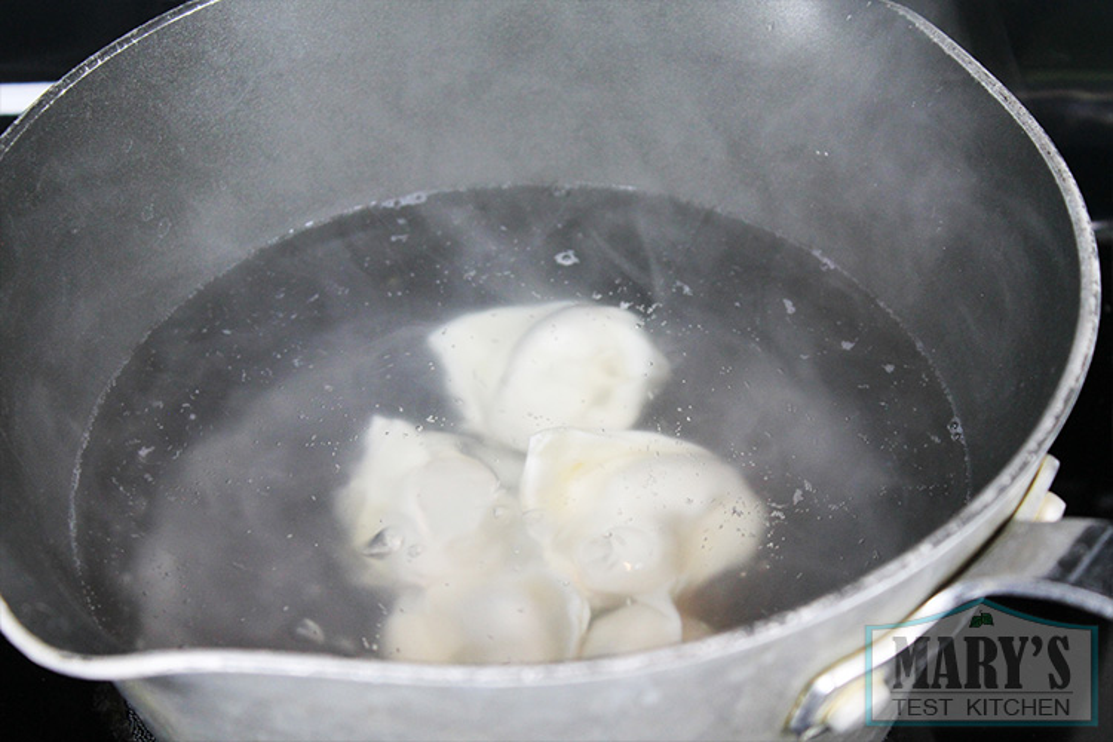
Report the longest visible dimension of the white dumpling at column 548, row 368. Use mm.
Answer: 47 mm
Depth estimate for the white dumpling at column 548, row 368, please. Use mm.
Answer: 336 mm
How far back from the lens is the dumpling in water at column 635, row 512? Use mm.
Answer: 306 mm
